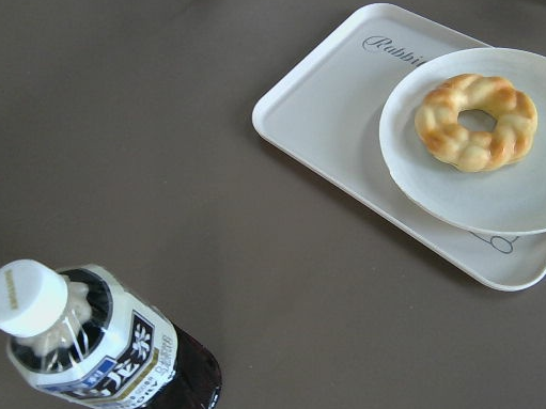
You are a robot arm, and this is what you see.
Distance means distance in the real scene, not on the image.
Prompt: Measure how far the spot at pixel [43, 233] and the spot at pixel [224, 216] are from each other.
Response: About 18.1 centimeters, straight-line.

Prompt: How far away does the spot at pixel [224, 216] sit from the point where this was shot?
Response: Roughly 46.3 centimeters.

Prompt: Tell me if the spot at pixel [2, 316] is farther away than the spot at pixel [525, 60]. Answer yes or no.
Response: no

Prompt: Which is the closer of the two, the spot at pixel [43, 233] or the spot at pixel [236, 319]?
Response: It looks like the spot at pixel [236, 319] is nearer.

